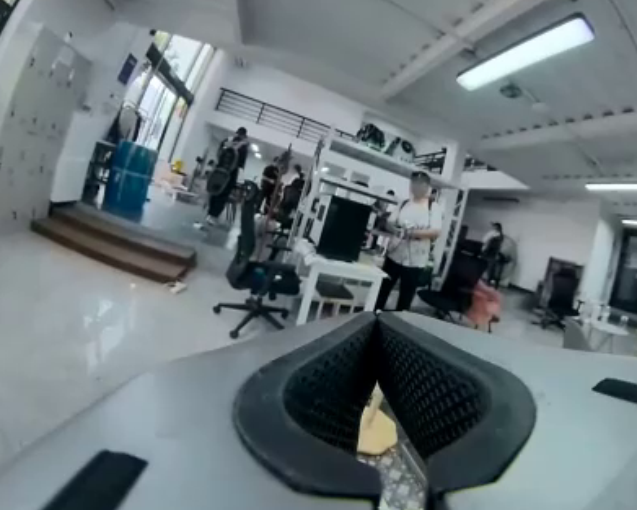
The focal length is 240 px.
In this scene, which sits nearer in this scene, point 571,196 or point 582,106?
point 582,106

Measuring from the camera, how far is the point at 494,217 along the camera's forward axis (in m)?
5.188

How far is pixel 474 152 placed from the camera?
322.7 cm

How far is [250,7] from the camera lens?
1695 millimetres

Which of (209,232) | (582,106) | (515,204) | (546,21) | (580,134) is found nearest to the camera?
(546,21)

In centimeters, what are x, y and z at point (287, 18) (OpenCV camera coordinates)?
(-43.7, -230.3, 177.6)

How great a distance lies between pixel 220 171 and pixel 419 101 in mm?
3117

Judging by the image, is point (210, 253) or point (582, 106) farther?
point (210, 253)

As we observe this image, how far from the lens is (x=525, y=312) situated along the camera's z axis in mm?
4092

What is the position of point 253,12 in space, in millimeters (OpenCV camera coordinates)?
(-818, -2394, 1768)

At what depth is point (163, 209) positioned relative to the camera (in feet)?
12.188

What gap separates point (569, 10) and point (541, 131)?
1.925m

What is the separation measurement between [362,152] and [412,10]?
1.472 m

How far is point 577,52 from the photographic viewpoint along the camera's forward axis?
0.806 m

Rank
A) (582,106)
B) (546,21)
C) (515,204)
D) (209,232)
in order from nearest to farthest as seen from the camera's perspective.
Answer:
(546,21), (582,106), (209,232), (515,204)

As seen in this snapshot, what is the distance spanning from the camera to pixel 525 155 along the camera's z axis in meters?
2.930

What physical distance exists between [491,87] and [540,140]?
43.95 inches

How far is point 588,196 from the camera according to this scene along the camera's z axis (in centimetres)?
322.9

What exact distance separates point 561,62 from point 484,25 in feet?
2.949

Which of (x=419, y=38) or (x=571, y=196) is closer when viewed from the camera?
(x=419, y=38)

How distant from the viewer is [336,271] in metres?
1.774

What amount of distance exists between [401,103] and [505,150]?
79.16 inches

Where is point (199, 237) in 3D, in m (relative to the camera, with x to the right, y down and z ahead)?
(-1.535, -0.182, 3.145)
